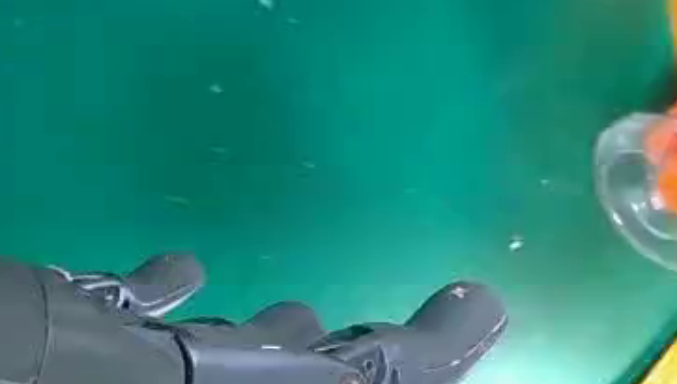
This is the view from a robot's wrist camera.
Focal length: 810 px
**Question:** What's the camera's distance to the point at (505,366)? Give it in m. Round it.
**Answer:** Roughly 0.35 meters.

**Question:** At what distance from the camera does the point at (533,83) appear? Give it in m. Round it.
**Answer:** Roughly 0.29 meters.

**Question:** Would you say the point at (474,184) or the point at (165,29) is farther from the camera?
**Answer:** The point at (474,184).

